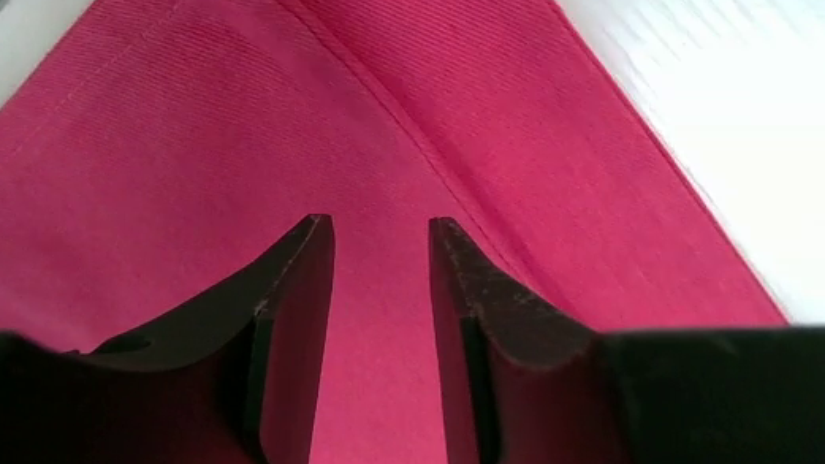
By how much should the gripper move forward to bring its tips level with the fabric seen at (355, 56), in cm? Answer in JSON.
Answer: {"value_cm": 5.5}
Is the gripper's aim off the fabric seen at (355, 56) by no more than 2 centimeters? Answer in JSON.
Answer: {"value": true}
